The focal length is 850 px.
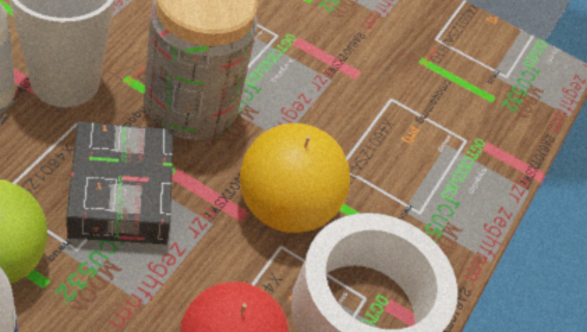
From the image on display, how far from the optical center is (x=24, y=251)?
51.9 centimetres

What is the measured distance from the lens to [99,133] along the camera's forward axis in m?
0.612

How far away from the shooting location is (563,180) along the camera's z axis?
1.805m

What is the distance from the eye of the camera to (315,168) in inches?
22.73

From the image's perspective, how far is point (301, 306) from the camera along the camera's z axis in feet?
1.841

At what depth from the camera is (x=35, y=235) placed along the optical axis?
0.526 metres

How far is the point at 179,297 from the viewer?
0.575m
